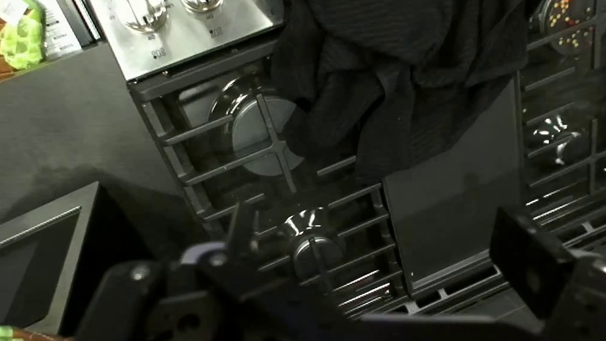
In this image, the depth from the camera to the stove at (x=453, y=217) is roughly 67.2 centimetres.
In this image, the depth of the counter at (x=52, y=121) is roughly 54.1 centimetres.
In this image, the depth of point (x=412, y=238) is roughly 66.8 centimetres.
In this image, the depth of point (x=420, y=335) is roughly 9.3 centimetres.
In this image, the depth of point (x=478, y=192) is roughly 66.5 centimetres.
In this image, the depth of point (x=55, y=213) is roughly 52.2 centimetres.
